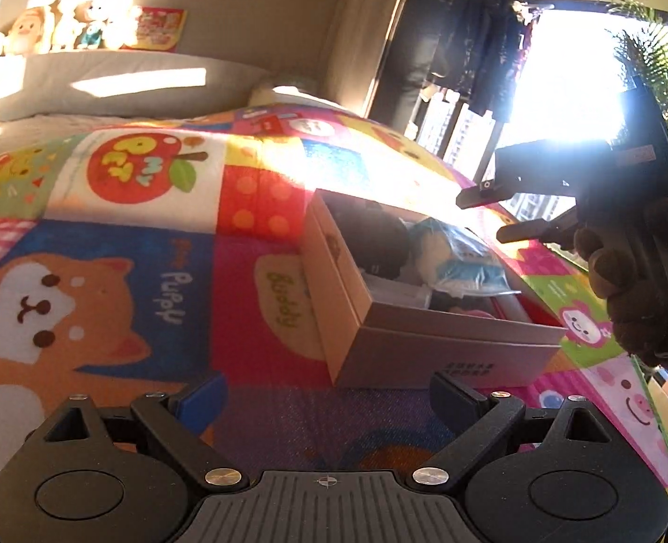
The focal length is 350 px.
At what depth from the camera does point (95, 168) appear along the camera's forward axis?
32.2 cm

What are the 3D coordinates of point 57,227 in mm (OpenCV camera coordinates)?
(-275, -48, 268)

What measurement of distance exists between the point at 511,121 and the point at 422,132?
6.597 ft

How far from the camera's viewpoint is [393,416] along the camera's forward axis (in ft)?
0.697

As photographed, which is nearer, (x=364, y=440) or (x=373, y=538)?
(x=373, y=538)

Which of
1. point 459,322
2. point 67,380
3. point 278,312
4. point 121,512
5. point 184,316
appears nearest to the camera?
point 121,512

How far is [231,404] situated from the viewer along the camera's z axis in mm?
184

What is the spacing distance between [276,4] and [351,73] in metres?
0.605

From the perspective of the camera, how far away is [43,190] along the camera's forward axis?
0.286m

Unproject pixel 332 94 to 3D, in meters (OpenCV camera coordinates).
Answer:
(-0.004, -0.647, 1.171)

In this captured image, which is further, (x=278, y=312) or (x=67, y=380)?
(x=278, y=312)

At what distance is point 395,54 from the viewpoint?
3.878 ft

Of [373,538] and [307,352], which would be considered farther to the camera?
[307,352]

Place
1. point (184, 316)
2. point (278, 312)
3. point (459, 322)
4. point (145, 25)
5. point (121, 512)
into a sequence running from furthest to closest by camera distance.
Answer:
1. point (145, 25)
2. point (278, 312)
3. point (184, 316)
4. point (459, 322)
5. point (121, 512)

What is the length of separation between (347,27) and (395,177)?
0.992 m

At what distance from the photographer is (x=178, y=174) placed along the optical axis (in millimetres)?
357

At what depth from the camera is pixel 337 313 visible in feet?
0.760

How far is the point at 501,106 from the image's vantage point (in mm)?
1770

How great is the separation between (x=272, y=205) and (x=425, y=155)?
37.8 cm

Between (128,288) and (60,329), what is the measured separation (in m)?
0.068

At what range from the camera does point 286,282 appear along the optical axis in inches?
12.26

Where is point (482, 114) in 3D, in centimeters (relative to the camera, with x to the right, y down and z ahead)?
(86.1, -92.4, 177.4)

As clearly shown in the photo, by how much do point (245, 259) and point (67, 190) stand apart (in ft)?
0.739
